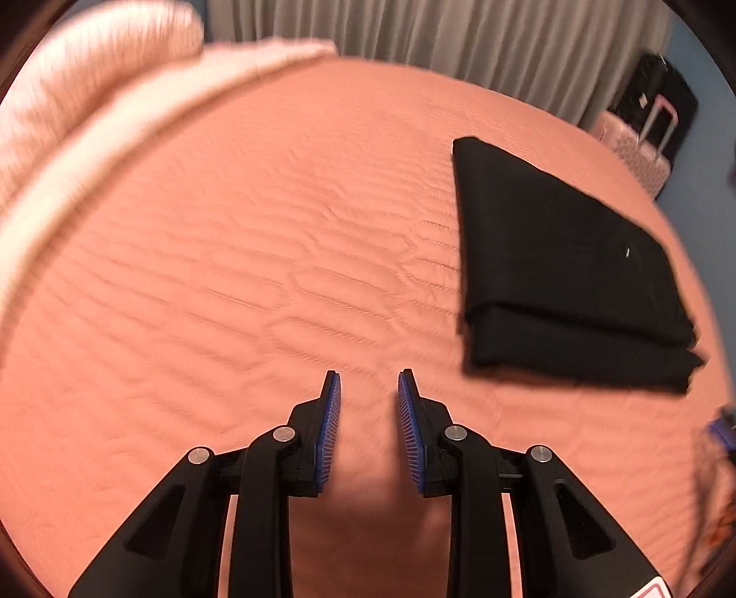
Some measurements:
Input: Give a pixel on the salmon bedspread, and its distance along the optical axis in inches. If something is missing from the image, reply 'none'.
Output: (257, 257), 6.6 inches
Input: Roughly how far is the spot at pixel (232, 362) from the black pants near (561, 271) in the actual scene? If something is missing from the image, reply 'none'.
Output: My estimate is 8.6 inches.
